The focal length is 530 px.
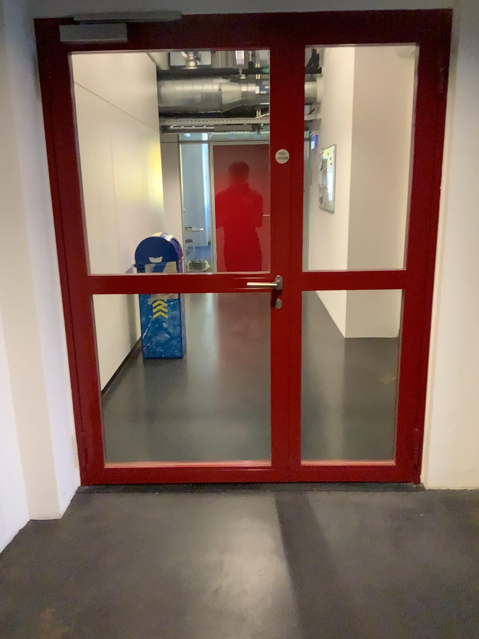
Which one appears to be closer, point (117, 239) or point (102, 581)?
point (102, 581)

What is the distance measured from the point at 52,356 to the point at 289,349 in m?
1.10

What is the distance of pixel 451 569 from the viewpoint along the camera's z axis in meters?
2.11

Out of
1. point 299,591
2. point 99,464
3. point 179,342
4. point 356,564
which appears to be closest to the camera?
point 299,591

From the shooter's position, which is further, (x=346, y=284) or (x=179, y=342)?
(x=179, y=342)

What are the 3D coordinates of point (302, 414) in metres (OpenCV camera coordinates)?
(0.41, 0.65, 3.60)

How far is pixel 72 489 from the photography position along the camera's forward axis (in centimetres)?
265

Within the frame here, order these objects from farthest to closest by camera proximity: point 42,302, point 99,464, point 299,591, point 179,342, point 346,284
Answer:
1. point 179,342
2. point 99,464
3. point 346,284
4. point 42,302
5. point 299,591

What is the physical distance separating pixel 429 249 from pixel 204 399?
203cm

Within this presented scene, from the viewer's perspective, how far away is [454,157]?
7.51ft

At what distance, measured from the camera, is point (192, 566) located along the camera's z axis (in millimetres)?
2143

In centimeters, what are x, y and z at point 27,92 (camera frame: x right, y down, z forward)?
(-88, -93, 219)

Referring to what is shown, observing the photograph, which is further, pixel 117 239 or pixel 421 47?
pixel 117 239

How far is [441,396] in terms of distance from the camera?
2.55 metres

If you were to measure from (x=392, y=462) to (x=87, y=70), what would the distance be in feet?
10.6

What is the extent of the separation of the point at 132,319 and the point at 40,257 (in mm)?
2494

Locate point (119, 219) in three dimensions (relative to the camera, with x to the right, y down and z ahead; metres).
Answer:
(-0.99, -0.80, 4.35)

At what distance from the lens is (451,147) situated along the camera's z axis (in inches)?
90.1

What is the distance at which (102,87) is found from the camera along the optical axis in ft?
12.7

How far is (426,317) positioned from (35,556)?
2014 millimetres

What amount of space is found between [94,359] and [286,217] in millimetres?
1221

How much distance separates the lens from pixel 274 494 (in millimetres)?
2637

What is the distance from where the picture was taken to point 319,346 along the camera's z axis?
465cm
